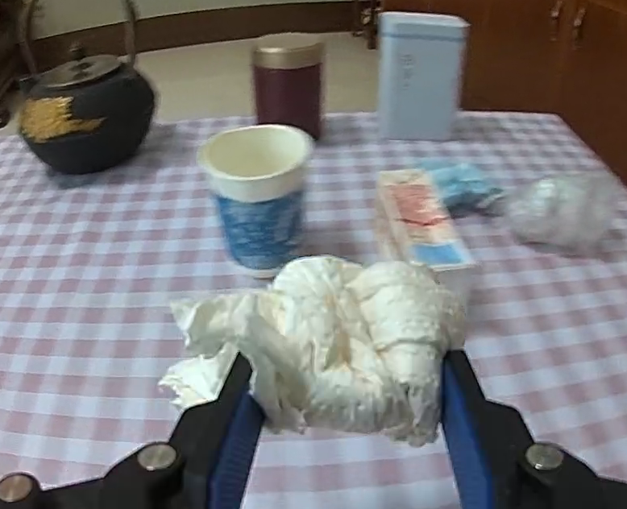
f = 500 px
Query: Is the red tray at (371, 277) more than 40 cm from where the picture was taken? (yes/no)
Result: not found
Query: Guess how far the paper cup at (255, 196) is from the lens. Measure in cm.
Result: 27.9
Query: Let me know whether the point at (39, 22) is farther from the camera than 100 cm. (yes/no)
Result: yes
Query: Point to the blue mask, then give the depth in cm.
Result: (462, 182), 37.3 cm
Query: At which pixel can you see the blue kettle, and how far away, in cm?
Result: blue kettle not found
